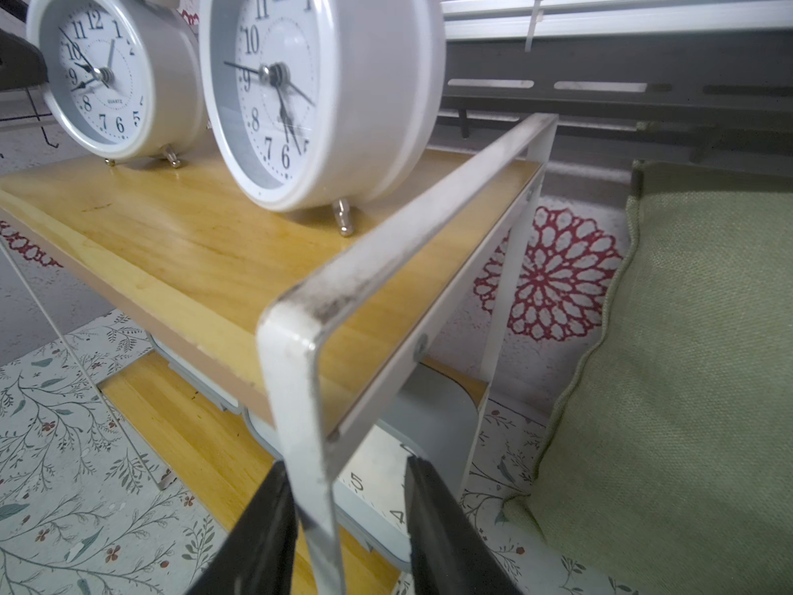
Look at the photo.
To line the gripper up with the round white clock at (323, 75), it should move 8 millimeters left and 96 millimeters up.
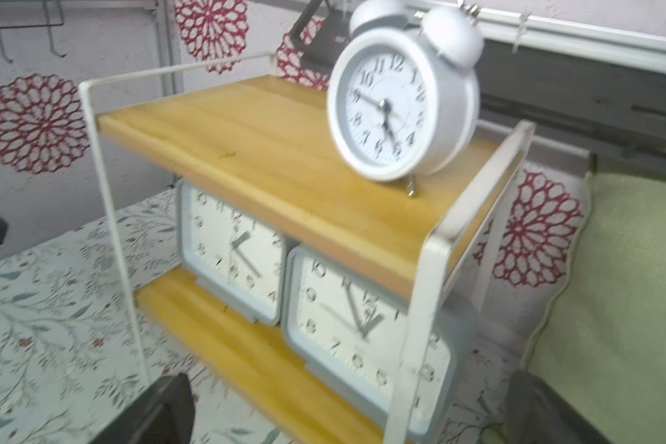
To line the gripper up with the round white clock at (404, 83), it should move 30 millimeters right and 36 millimeters up.
